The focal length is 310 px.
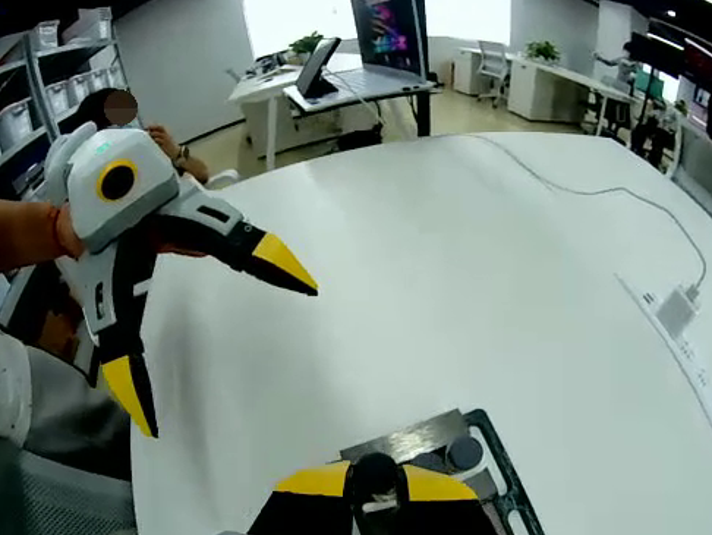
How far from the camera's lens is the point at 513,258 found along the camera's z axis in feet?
1.04

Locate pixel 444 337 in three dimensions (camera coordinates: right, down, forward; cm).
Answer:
(7.6, 5.9, 25.4)

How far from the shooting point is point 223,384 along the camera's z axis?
244mm

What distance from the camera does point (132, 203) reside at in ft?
0.52

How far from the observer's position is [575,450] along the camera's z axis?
0.16m

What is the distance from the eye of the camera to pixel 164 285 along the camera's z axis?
0.36 meters

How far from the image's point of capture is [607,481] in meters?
0.14

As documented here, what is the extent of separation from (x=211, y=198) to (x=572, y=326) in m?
0.33

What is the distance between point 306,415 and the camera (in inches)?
8.56

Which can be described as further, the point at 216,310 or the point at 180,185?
the point at 216,310

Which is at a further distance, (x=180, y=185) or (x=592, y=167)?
(x=592, y=167)

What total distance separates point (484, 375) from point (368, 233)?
8.34 inches

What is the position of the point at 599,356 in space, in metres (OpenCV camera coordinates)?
(0.227, 0.073, 0.214)

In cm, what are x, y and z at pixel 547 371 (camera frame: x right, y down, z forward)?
(16.2, 8.2, 21.6)

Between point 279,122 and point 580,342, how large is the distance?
277.2 cm

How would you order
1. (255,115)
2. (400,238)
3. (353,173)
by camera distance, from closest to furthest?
(400,238), (353,173), (255,115)

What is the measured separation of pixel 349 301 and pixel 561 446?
23.0 centimetres

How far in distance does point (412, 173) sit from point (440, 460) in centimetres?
42.3

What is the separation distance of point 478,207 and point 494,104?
3599mm

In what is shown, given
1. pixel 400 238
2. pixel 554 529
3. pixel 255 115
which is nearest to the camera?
pixel 554 529

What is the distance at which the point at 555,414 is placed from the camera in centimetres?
18.7

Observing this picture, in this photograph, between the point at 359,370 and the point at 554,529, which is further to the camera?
the point at 359,370

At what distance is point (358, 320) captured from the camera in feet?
0.92
